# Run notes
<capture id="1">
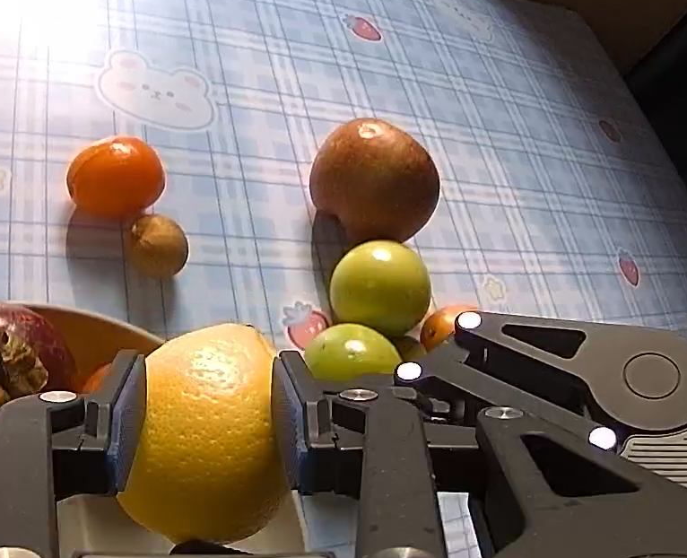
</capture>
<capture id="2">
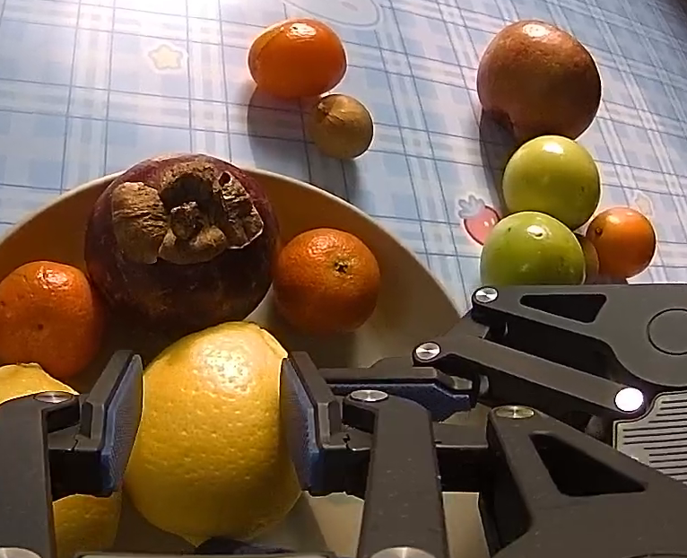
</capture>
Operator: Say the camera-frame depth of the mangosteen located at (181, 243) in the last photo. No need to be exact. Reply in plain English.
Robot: Looks like 177mm.
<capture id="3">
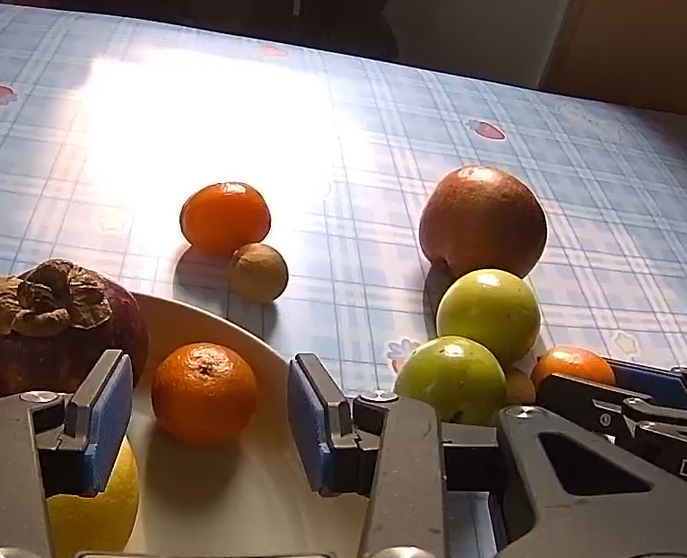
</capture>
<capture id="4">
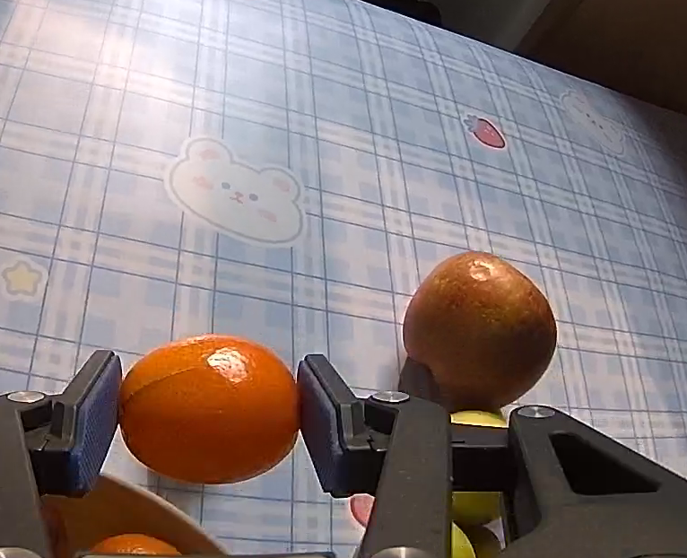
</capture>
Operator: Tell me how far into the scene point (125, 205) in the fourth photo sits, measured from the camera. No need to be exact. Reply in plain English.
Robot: About 270mm from the camera.
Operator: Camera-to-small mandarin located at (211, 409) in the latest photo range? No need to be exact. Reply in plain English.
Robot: The small mandarin located at (211, 409) in the latest photo sits about 136mm away.
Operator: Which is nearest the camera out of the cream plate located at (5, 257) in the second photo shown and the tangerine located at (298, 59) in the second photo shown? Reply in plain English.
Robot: Looks like the cream plate.
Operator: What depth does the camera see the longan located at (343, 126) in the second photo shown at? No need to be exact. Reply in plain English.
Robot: 268mm, roughly.
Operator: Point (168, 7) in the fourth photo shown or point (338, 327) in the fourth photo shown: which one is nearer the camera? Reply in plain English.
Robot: Point (338, 327) in the fourth photo shown, by the look of it.
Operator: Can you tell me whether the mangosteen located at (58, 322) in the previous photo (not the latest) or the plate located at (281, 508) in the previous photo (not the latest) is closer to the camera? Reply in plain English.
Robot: The closer one is the mangosteen.
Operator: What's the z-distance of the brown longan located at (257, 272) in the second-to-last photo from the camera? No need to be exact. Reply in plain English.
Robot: About 291mm.
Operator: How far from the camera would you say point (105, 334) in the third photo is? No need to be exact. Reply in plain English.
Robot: It's about 205mm away.
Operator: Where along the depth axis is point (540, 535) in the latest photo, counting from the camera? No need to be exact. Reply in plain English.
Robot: 69mm, roughly.
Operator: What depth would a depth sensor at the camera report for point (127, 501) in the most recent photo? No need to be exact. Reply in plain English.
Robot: Somewhere near 188mm.
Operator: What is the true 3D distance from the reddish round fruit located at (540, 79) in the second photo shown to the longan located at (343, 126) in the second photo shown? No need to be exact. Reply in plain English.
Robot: Roughly 107mm in a straight line.
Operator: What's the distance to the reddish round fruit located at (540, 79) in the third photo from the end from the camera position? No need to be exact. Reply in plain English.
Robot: Roughly 303mm.
